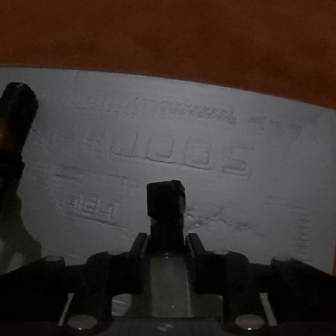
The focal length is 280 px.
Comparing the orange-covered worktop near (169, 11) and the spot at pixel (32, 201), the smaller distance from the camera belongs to the spot at pixel (32, 201).
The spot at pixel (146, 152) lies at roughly 18.0 centimeters from the camera.
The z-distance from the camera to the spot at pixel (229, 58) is 25.4 centimeters.
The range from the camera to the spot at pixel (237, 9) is 27.7 centimeters.
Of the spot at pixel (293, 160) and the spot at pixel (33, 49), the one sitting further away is the spot at pixel (33, 49).
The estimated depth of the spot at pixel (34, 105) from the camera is 20.1 centimeters.
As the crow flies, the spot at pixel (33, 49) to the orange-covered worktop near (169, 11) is 15.6 centimeters.
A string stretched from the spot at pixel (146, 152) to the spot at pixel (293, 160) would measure 9.5 centimeters.
